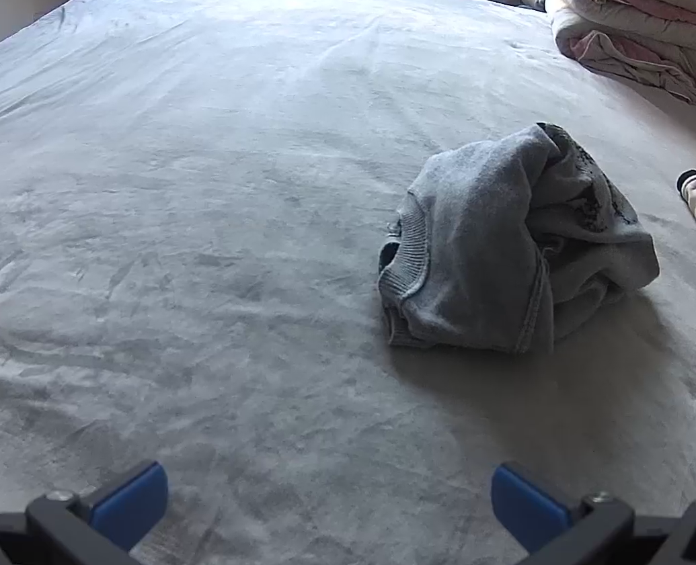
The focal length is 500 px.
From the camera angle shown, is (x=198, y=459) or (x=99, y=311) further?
(x=99, y=311)

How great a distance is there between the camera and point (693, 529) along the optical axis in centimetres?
6.7

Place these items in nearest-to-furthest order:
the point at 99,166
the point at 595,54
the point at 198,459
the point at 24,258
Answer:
1. the point at 198,459
2. the point at 24,258
3. the point at 99,166
4. the point at 595,54

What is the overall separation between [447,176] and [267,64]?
48.8 centimetres

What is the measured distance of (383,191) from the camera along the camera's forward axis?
484 millimetres

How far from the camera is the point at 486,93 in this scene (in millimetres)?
715

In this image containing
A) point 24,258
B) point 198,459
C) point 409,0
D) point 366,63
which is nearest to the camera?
point 198,459

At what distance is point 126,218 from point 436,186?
0.917 feet

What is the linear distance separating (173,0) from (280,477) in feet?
4.370

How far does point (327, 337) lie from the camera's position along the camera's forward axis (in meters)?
0.347

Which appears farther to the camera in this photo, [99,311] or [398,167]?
[398,167]

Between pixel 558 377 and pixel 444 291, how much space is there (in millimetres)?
103

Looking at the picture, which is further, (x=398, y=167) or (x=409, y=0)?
(x=409, y=0)

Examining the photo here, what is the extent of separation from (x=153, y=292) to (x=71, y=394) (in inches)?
4.11

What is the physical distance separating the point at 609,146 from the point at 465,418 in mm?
525

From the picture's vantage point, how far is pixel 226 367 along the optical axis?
12.68 inches

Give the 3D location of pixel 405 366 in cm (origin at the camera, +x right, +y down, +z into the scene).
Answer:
(3.8, 5.6, 33.2)

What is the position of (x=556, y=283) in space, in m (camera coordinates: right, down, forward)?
(0.150, -0.003, 0.342)

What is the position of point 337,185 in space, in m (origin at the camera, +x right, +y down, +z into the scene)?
(-0.009, -0.096, 0.487)

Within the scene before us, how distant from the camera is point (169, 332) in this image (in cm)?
33.9

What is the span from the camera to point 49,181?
1.590 ft

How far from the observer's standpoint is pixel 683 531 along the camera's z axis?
2.64 inches

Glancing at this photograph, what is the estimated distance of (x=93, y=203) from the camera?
17.73 inches
